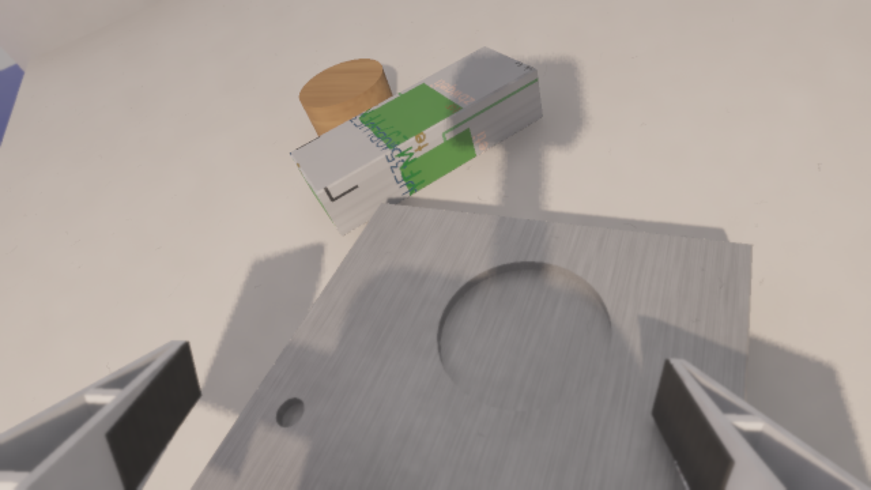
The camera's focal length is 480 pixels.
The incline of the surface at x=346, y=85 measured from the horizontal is 0 degrees.
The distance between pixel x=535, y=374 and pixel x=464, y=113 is 11.4 centimetres.
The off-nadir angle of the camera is 46 degrees.
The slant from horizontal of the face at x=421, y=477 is 0 degrees.
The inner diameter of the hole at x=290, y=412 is 0.9 centimetres.
